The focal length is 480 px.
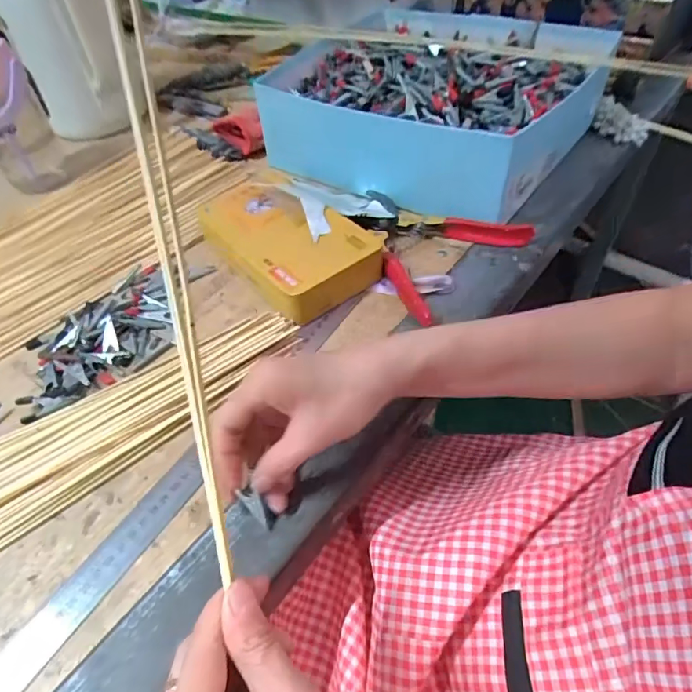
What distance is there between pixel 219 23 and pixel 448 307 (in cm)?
72.3

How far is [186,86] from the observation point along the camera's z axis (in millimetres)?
764

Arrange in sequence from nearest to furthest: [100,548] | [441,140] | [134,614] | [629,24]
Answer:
[134,614], [100,548], [441,140], [629,24]

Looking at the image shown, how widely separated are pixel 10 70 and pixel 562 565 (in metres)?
0.717

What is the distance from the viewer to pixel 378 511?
1.209 feet

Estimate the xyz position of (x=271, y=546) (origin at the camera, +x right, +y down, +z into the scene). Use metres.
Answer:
(-0.048, 0.128, 0.296)

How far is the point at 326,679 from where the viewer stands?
0.345m

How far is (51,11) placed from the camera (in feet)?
1.924

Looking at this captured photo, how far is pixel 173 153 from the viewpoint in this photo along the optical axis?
61.4cm

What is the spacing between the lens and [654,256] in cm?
100.8

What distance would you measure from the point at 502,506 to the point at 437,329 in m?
0.130

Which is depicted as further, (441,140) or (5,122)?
(5,122)

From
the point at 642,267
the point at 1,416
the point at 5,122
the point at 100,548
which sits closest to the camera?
the point at 100,548

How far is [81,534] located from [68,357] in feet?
0.515

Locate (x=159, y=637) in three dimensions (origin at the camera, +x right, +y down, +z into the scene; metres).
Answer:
(-0.109, 0.170, 0.264)

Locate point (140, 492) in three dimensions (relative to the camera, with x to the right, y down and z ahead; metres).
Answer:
(-0.149, 0.106, 0.329)

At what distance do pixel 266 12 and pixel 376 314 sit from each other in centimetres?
71.6

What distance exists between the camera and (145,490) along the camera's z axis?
33.0 centimetres

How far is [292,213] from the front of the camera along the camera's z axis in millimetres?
465

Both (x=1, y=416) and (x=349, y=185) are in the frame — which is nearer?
(x=1, y=416)

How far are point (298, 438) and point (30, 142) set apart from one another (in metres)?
0.556

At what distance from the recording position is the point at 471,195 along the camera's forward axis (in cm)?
50.8

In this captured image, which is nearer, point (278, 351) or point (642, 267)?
point (278, 351)
